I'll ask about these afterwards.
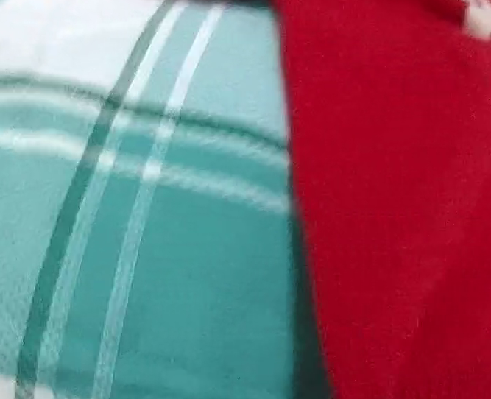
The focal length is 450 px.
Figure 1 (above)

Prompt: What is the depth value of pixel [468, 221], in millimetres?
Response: About 172 millimetres

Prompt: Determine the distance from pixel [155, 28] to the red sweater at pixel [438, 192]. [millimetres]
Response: About 140 millimetres

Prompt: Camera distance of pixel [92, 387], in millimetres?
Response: About 122 millimetres

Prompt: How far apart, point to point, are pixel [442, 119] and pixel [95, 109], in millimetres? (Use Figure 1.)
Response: About 142 millimetres

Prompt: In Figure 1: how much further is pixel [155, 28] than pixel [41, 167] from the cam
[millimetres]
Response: About 41 millimetres

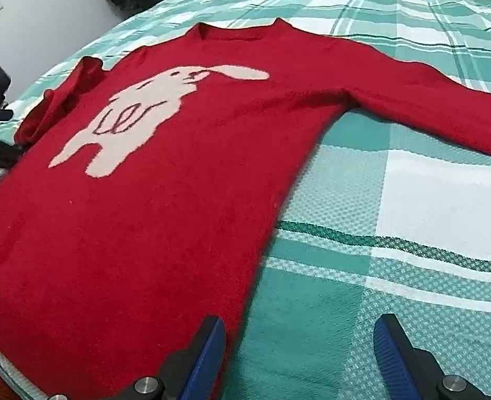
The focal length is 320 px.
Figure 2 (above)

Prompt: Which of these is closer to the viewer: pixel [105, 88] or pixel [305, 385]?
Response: Pixel [305, 385]

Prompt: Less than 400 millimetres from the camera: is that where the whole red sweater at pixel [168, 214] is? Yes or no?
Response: Yes

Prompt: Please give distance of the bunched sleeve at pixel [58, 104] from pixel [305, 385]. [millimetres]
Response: About 445 millimetres

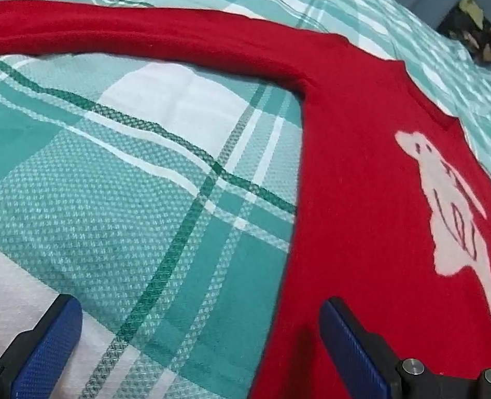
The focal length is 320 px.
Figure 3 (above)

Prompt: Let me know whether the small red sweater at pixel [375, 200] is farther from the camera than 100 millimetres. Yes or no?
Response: Yes

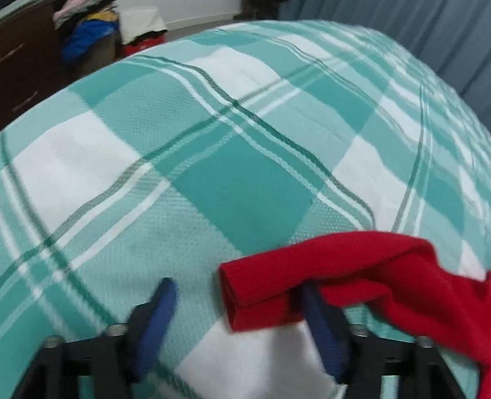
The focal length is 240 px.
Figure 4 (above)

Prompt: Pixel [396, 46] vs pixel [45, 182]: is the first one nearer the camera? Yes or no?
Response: No

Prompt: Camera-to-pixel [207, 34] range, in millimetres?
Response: About 298 millimetres

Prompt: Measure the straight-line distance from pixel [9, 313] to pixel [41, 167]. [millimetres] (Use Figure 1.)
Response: About 50 millimetres

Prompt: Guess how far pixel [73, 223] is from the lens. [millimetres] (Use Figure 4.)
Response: About 113 millimetres

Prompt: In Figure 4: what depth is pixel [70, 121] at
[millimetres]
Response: About 150 millimetres

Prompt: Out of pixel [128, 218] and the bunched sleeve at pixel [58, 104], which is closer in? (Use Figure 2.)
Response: Pixel [128, 218]

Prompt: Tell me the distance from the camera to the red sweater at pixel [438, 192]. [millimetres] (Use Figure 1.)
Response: About 168 millimetres

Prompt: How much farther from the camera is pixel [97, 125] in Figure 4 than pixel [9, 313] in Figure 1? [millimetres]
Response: 28 millimetres

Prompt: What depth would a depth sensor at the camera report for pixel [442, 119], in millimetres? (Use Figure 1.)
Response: About 183 millimetres

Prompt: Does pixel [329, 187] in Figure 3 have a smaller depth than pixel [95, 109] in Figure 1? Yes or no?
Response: No

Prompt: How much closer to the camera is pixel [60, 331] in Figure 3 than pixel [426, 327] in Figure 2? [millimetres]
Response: 28 millimetres

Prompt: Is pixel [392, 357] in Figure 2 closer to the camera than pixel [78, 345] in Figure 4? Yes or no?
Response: No

